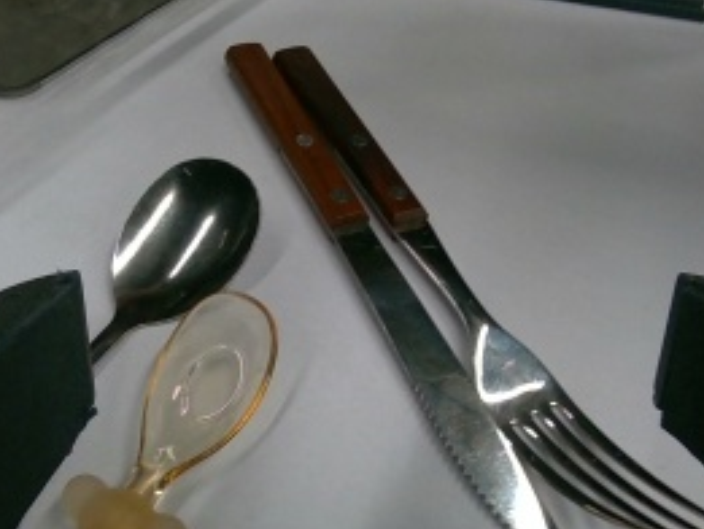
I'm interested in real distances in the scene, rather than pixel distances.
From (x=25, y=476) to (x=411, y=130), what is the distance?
0.184 metres

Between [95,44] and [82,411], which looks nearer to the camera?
[82,411]

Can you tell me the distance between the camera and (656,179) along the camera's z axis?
0.229 metres

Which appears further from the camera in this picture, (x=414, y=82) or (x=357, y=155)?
(x=414, y=82)

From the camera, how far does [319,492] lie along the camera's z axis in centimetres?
13.5

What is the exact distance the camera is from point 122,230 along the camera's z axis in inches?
6.44

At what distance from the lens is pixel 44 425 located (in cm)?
7.3

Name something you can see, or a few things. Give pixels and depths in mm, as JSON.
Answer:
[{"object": "amber plastic spoon", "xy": [200, 381], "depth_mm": 146}, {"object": "metal spoon", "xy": [190, 225], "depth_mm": 160}, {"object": "knife", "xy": [384, 295], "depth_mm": 167}, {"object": "fork", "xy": [524, 387], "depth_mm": 157}]

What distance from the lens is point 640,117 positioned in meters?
0.254

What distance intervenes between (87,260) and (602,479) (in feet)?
0.480

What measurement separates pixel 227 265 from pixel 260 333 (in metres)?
0.021

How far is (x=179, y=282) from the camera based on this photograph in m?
0.157

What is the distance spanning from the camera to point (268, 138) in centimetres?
20.9

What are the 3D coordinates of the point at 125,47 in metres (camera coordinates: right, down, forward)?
(-0.092, -0.089, 0.232)

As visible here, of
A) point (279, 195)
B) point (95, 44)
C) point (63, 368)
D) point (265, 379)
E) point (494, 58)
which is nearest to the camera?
point (63, 368)

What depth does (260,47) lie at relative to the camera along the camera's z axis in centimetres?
22.5

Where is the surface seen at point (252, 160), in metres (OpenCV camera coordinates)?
(-0.035, -0.036, 0.201)

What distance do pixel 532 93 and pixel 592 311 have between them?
0.114 m
